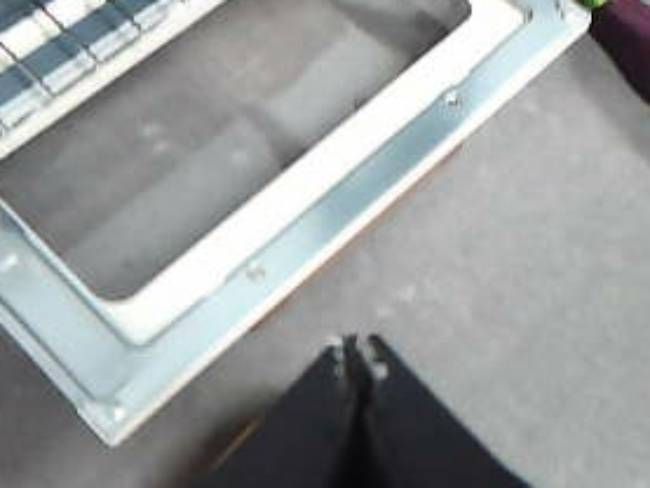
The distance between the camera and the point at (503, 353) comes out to 46.8 cm.
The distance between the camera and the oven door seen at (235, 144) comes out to 51.0 cm.
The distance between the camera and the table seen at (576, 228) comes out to 49.6 cm.
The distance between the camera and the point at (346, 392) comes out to 11.2 cm.
